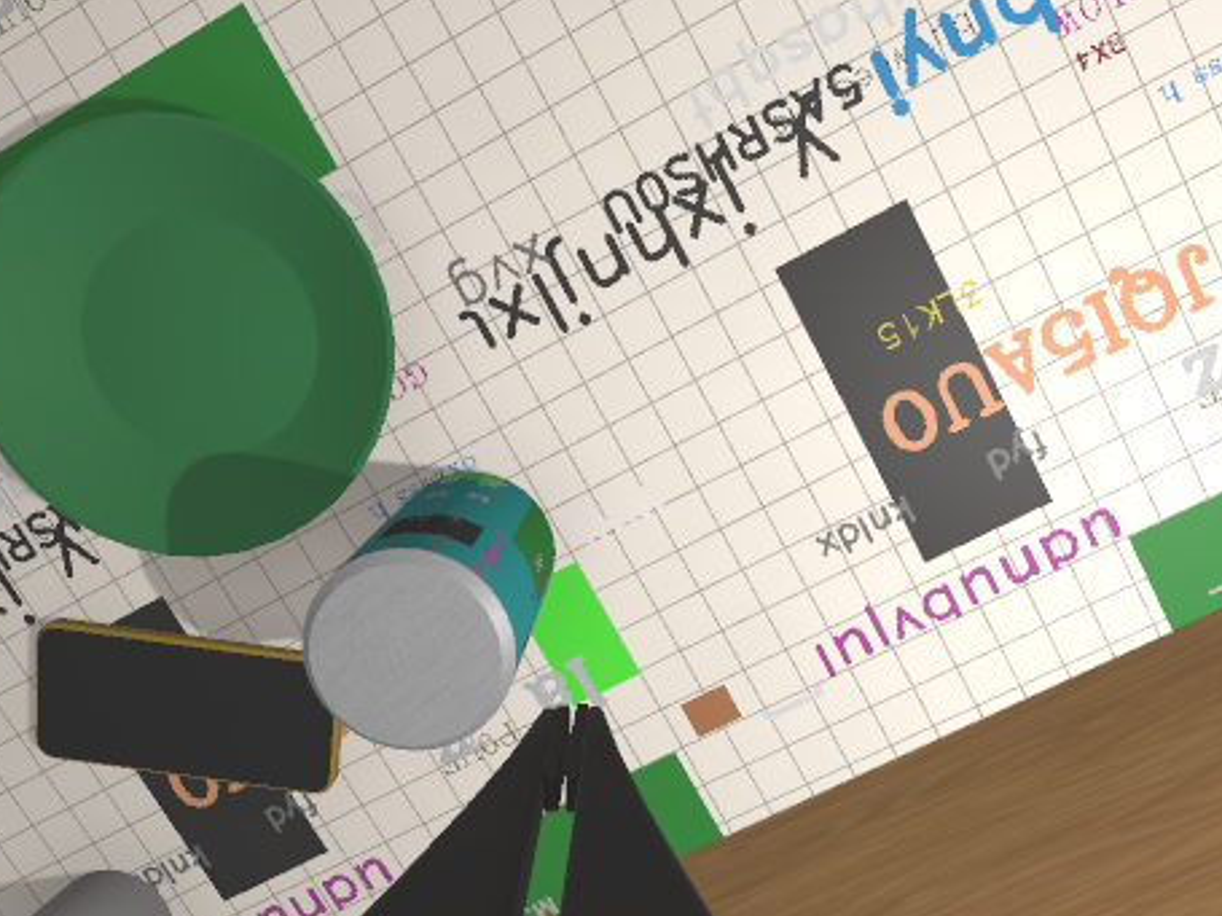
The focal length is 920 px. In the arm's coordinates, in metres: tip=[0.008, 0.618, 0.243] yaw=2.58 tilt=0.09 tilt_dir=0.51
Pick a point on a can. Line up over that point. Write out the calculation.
Can: pixel (431, 613)
Where the gripper would land: (642, 406)
Gap right in the picture ≈ -0.068 m
Gap up in the picture ≈ -0.048 m
Picture right, in the arm's axes = (cos(yaw), sin(yaw)) = (cos(2.58), sin(2.58)) = (-0.846, 0.533)
Picture up, in the arm's axes = (-sin(yaw), cos(yaw)) = (-0.533, -0.846)
Move = gap right * picture right + gap up * picture up = -0.068 * (-0.846, 0.533) + (-0.048) * (-0.533, -0.846) = (0.083, 0.004) m
Goal = tip + move = (0.008, 0.618) + (0.083, 0.004) = (0.091, 0.622) m
Length of the move = sqrt(0.083^2 + 0.004^2) = 0.083 m
Lined up before moving (within 0.02 m)? 0.083 >= 0.02, so no
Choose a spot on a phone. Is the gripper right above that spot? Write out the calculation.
Phone: pixel (181, 707)
Where the gripper would land: (642, 406)
Gap right in the picture ≈ -0.219 m
Gap up in the picture ≈ -0.136 m
Picture right, in the arm's axes = (cos(yaw), sin(yaw)) = (cos(2.58), sin(2.58)) = (-0.846, 0.533)
Picture up, in the arm's axes = (-sin(yaw), cos(yaw)) = (-0.533, -0.846)
Move = gap right * picture right + gap up * picture up = -0.219 * (-0.846, 0.533) + (-0.136) * (-0.533, -0.846) = (0.258, -0.002) m
Goal = tip + move = (0.008, 0.618) + (0.258, -0.002) = (0.266, 0.616) m
Length of the move = sqrt(0.258^2 + (-0.002)^2) = 0.258 m
Lined up (within 0.02 m)? 0.258 >= 0.02, so no
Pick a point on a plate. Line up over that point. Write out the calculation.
Plate: pixel (175, 334)
Where the gripper would land: (642, 406)
Gap right in the picture ≈ -0.203 m
Gap up in the picture ≈ 0.039 m
Picture right, in the arm's axes = (cos(yaw), sin(yaw)) = (cos(2.58), sin(2.58)) = (-0.846, 0.533)
Picture up, in the arm's axes = (-sin(yaw), cos(yaw)) = (-0.533, -0.846)
Move = gap right * picture right + gap up * picture up = -0.203 * (-0.846, 0.533) + 0.039 * (-0.533, -0.846) = (0.151, -0.141) m
Goal = tip + move = (0.008, 0.618) + (0.151, -0.141) = (0.159, 0.477) m
Length of the move = sqrt(0.151^2 + (-0.141)^2) = 0.207 m
Lined up before moving (within 0.02 m)? 0.207 >= 0.02, so no
